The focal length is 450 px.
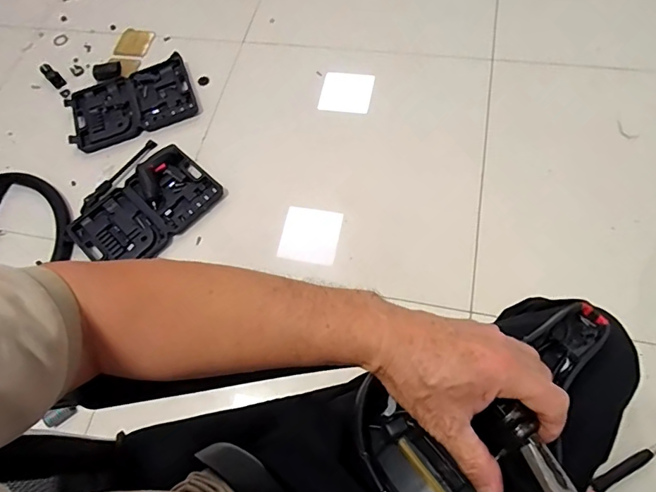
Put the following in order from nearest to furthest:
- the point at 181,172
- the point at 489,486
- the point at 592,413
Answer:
the point at 489,486 → the point at 592,413 → the point at 181,172

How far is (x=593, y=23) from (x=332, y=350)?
5.175 ft

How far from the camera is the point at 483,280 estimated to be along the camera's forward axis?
105.3 cm

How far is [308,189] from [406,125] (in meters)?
0.33

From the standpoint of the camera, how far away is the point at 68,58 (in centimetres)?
149.6

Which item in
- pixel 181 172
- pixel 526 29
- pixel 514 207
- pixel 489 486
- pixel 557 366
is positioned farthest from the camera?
pixel 526 29

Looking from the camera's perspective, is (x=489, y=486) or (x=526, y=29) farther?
(x=526, y=29)

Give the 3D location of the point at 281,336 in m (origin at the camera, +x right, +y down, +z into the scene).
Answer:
(-0.033, 0.064, 0.313)

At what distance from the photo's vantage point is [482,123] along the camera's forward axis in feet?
3.93

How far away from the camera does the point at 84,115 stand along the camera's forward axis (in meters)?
1.37

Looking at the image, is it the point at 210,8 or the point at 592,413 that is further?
the point at 210,8

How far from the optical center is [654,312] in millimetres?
1253

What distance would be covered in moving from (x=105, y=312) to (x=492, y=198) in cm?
102.3

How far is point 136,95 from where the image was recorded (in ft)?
4.51

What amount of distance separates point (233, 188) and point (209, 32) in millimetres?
609

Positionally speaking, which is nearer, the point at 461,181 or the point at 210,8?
the point at 461,181

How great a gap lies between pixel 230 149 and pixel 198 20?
1.865 ft

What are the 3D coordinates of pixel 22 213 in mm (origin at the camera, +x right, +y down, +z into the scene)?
(-889, -93, 1266)

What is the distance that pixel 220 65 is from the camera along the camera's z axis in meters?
1.43

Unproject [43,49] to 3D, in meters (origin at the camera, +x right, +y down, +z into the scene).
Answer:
(-1.011, -0.695, 1.552)

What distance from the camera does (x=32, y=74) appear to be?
4.837 feet

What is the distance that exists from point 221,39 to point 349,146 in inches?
24.20

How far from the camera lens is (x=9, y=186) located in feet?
4.15
